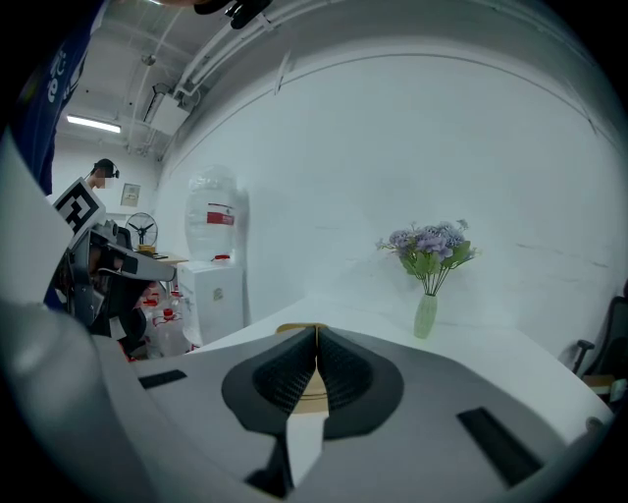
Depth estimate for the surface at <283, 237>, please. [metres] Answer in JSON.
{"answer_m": 0.698}
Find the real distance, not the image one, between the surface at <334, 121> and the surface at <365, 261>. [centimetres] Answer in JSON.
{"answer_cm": 67.9}
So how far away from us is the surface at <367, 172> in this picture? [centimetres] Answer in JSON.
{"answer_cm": 52.3}
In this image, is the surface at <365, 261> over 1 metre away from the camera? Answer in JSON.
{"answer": false}
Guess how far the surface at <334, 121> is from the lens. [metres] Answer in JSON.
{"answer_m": 0.572}
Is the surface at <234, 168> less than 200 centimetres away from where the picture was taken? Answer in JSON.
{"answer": true}
